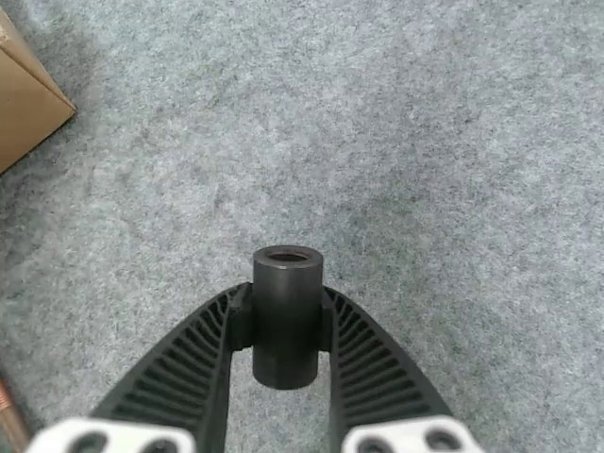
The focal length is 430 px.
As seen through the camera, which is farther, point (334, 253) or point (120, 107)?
point (120, 107)

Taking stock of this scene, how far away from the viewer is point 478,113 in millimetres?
239

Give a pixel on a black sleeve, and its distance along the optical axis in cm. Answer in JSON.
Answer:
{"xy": [288, 316], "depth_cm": 11.8}

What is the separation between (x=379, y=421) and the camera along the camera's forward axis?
82 mm

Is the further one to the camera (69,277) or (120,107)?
(120,107)

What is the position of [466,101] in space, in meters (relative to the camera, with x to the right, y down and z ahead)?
(0.095, -0.067, 0.242)

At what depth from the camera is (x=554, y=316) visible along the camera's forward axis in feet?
0.649

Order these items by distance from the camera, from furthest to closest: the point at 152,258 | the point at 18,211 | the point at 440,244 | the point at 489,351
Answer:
the point at 18,211, the point at 152,258, the point at 440,244, the point at 489,351

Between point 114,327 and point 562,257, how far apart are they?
9.04 inches

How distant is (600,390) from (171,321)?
204 millimetres

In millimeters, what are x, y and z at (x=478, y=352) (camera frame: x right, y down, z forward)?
(83, 60, 199)

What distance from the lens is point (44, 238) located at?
10.07 inches

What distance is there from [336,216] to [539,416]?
129mm

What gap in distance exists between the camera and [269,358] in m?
0.122

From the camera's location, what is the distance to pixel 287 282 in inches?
4.57

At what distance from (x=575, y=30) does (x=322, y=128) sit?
0.506 ft

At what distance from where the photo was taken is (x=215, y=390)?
90 millimetres

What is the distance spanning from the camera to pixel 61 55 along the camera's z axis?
0.998 feet

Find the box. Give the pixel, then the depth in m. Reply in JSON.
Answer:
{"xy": [28, 94], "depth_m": 0.250}
